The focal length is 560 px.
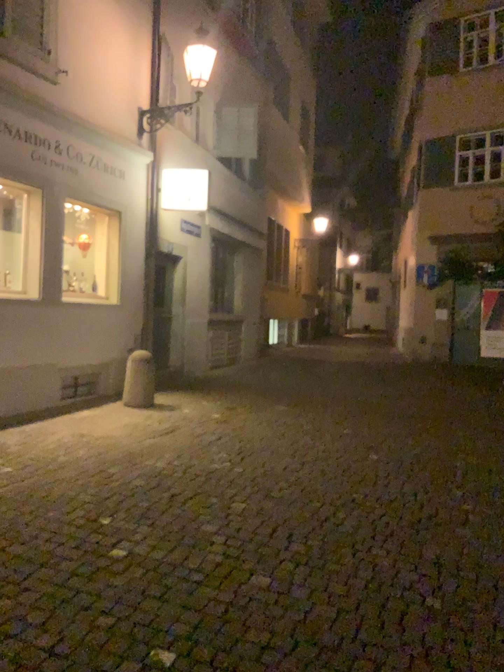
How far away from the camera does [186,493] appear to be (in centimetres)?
410

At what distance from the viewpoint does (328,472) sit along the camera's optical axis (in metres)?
4.82

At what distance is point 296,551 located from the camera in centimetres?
332

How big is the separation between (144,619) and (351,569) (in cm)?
120

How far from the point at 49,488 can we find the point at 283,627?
2.14 m

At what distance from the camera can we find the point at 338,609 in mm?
2748

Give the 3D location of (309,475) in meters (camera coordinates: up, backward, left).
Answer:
(-1.23, -4.72, -0.49)

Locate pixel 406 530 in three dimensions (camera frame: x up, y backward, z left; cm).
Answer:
(-134, -374, -103)

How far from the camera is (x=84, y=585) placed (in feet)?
9.19

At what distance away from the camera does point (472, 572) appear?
327 cm

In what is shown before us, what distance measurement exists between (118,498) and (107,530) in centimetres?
49

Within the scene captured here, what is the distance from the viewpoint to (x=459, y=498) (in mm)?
4406

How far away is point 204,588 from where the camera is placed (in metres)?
2.85

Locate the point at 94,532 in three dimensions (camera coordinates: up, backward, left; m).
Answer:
(-1.22, -3.37, 0.93)

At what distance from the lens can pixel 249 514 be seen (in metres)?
3.82
